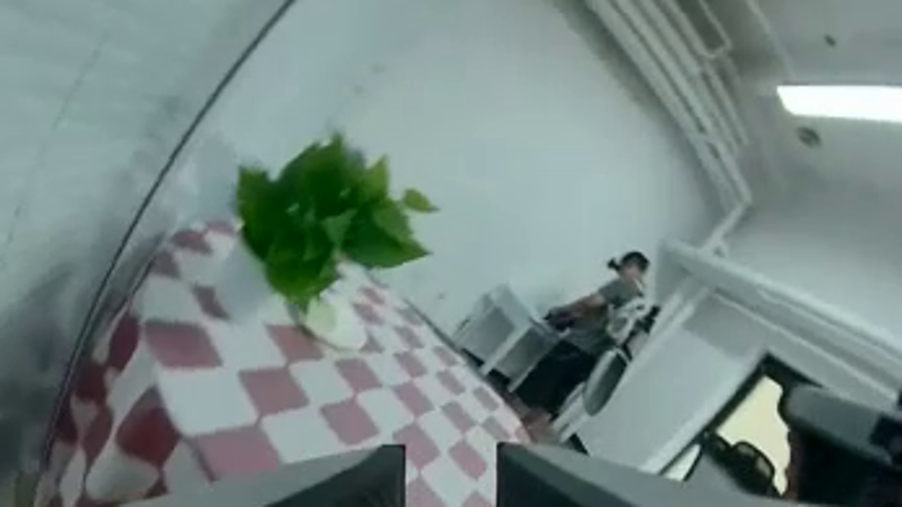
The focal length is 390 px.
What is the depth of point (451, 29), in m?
2.487
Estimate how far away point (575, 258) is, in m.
3.320
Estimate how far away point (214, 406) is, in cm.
32.7
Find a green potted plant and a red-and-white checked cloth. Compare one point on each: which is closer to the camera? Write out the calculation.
Green potted plant: at (289, 219), depth ≈ 36.2 cm
Red-and-white checked cloth: at (185, 399), depth ≈ 30.7 cm
Compare the depths: 30.7 < 36.2
Answer: red-and-white checked cloth
